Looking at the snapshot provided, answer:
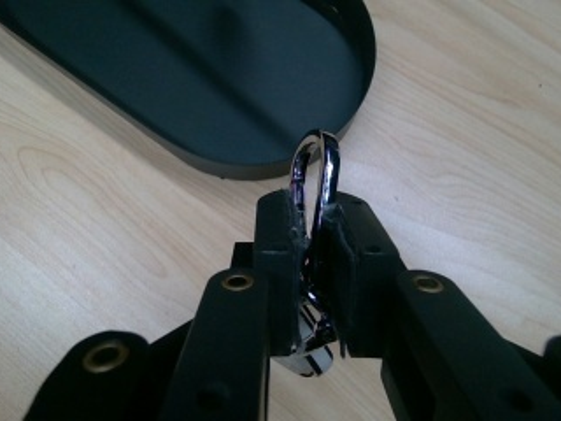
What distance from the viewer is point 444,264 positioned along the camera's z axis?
0.755ft

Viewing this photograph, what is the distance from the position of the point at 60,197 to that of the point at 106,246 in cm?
4.3

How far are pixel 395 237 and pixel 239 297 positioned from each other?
0.601 ft

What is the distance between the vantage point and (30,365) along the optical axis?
0.687 feet

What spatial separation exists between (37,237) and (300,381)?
0.176 m

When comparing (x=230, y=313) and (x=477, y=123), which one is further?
(x=477, y=123)

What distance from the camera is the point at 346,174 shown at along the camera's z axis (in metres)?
0.241

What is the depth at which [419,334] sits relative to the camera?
0.060 meters

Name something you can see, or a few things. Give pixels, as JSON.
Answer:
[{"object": "shiny metal ring", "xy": [314, 171]}]

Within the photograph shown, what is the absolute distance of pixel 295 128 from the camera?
243 millimetres

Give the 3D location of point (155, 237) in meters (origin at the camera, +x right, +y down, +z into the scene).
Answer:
(-0.075, 0.016, 0.228)

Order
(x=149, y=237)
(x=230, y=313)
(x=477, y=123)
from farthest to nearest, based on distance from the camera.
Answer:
(x=477, y=123)
(x=149, y=237)
(x=230, y=313)

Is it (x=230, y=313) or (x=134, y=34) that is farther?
(x=134, y=34)

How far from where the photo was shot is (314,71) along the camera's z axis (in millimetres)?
253

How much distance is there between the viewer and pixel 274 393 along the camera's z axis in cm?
21.0

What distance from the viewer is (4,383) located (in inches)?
8.15

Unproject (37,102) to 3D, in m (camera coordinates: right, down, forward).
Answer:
(-0.158, -0.070, 0.245)

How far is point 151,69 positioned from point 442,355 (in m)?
0.252
